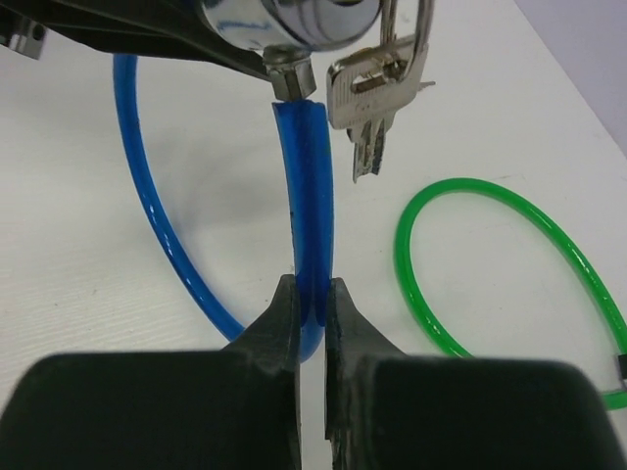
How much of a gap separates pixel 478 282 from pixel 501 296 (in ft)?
0.073

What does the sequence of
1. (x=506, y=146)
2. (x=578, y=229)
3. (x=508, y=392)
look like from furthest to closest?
1. (x=506, y=146)
2. (x=578, y=229)
3. (x=508, y=392)

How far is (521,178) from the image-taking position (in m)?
0.390

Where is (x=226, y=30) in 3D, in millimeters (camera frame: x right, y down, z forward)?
(-21, -48, 87)

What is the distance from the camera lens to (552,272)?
34.6 centimetres

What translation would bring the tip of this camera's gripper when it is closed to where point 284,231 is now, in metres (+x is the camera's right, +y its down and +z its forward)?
(-0.025, -0.025, 0.150)

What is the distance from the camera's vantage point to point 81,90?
0.312m

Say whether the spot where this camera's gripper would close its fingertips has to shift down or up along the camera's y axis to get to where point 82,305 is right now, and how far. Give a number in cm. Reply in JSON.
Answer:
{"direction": "down", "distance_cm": 2.4}

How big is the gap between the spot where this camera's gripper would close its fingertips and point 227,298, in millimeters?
135

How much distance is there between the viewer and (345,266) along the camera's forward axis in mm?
299

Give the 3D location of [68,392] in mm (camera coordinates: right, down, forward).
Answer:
(-21, 13, 32)

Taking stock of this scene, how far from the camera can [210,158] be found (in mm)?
312

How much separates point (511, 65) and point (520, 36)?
0.069 meters

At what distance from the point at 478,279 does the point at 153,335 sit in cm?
25.6

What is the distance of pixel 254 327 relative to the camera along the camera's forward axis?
3.70 inches

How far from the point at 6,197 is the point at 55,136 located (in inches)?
2.29

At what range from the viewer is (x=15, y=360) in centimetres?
22.2

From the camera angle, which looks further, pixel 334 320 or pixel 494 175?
pixel 494 175

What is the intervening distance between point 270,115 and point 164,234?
15.2 cm

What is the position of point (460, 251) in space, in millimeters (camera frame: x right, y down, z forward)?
(125, 10, 332)

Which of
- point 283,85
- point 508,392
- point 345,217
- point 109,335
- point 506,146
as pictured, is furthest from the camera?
point 506,146

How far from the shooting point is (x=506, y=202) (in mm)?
365

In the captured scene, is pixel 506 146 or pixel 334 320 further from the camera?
pixel 506 146

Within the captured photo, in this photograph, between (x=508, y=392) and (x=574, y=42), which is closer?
(x=508, y=392)

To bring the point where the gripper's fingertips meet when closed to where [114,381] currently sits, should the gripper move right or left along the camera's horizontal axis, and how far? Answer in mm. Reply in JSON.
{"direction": "left", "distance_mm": 17}

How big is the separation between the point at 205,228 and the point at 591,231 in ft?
1.217

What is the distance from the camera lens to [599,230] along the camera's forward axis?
1.260 ft
